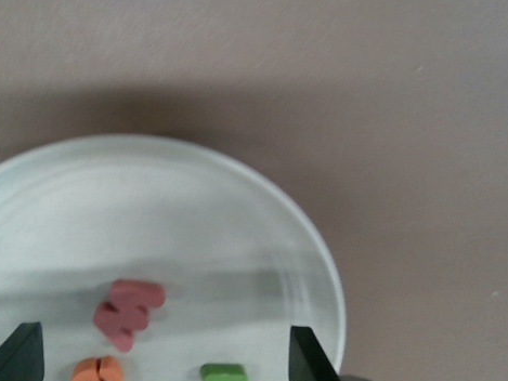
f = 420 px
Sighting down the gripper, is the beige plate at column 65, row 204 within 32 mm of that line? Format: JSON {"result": false}
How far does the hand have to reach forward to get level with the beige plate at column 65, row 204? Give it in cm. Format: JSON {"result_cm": 2.6}
